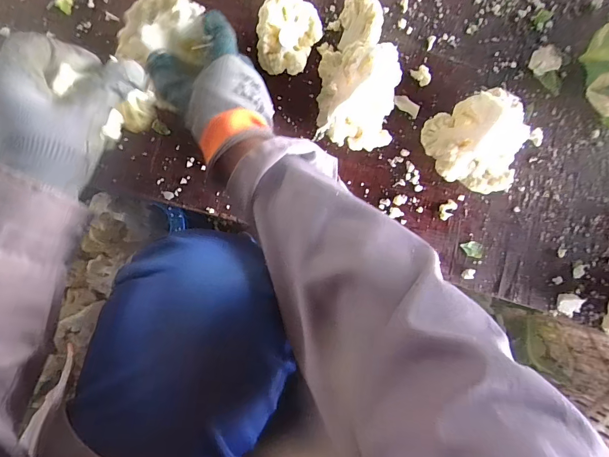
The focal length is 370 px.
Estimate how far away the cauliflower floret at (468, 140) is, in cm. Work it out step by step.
Endpoints: (419, 138), (528, 138)
Real size ≈ 12.1 cm
Size in the image = 528 - 419 = 109 px
Distance = focal length · real size / size in the image = 370 · 12.1 / 109 = 41.1 cm
